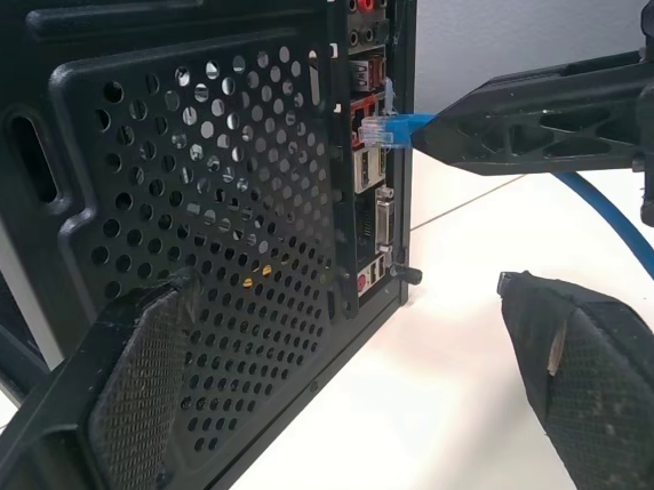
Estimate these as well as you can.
the depth at point (340, 174)?

~0.191 m.

Nearer to camera: point (237, 53), or point (651, 123)?

Point (651, 123).

Give the depth of point (122, 95) relative to the camera.

~0.111 m.

